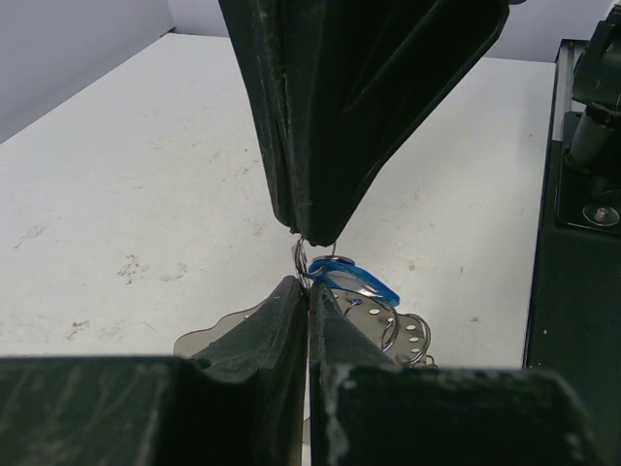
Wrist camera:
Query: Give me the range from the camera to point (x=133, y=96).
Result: 66.7 cm
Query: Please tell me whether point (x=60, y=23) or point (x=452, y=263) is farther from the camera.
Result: Point (x=60, y=23)
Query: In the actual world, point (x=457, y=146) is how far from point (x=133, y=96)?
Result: 49.8 cm
